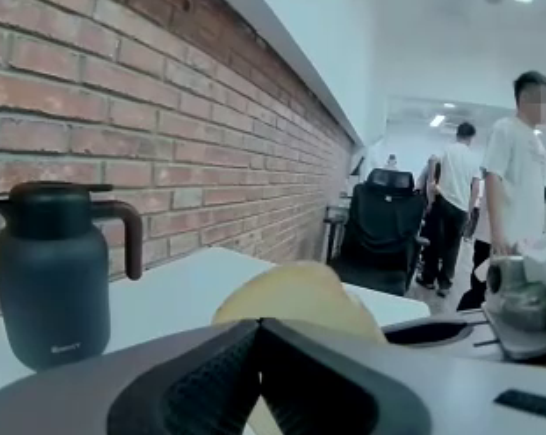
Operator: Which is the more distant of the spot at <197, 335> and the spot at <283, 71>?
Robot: The spot at <283, 71>
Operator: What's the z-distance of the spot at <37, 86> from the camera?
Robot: 26.8 cm
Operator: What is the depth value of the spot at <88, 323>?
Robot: 24.8 cm
